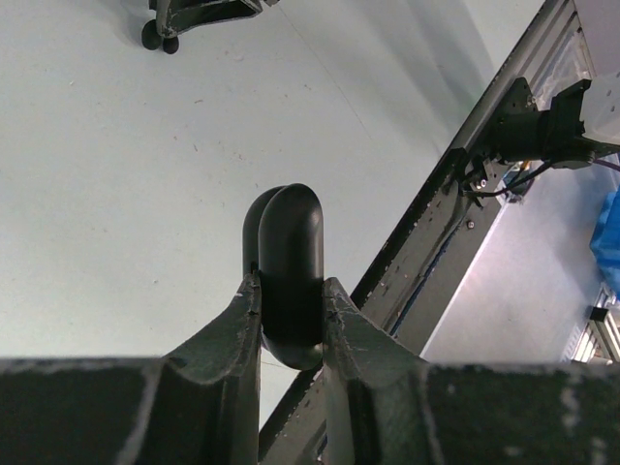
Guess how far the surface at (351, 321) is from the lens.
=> 3.9 inches.
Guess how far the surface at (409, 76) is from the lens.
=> 18.6 inches.
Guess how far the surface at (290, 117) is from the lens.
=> 15.2 inches.
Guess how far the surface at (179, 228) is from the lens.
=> 13.1 inches.
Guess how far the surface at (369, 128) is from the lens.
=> 17.5 inches.
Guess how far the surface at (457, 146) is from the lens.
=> 21.0 inches.
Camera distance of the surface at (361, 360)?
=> 3.1 inches.
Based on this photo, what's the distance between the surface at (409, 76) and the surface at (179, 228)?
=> 12.3 inches.
